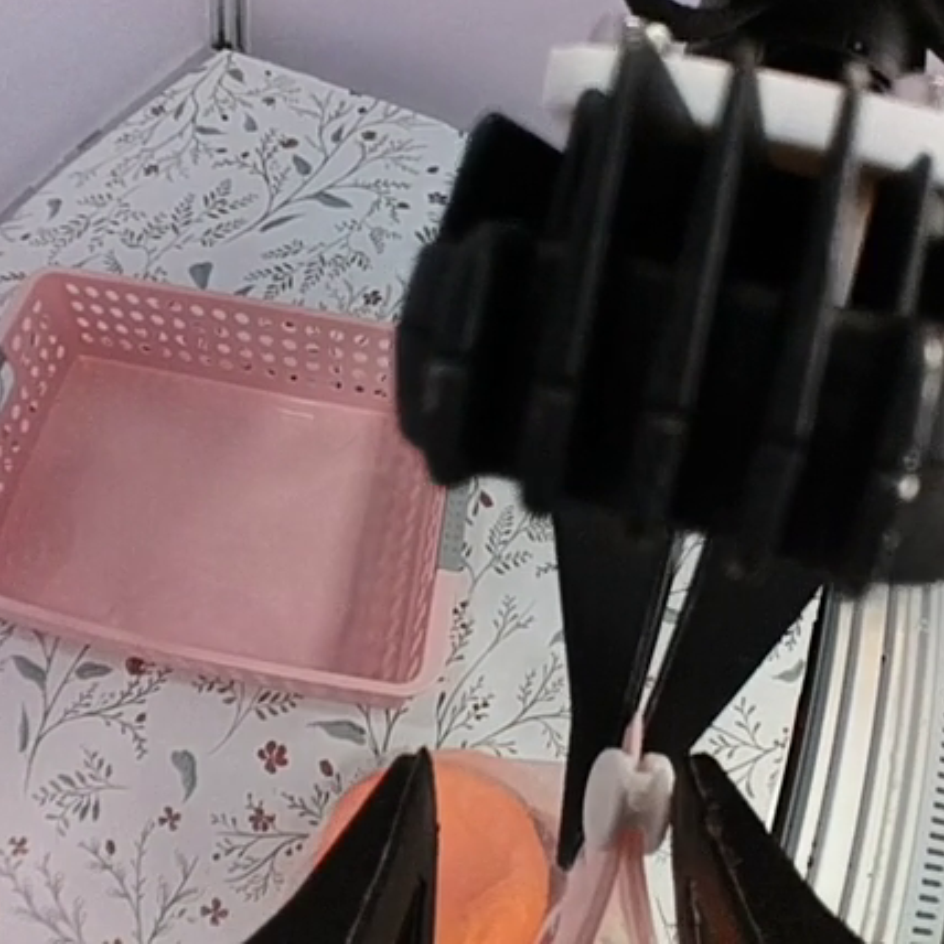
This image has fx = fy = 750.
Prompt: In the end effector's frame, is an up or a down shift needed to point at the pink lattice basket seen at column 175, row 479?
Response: down

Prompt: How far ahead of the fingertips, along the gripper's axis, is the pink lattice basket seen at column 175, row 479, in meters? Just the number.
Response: 0.299

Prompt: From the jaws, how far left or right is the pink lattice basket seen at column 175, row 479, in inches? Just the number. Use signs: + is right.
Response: -9.2

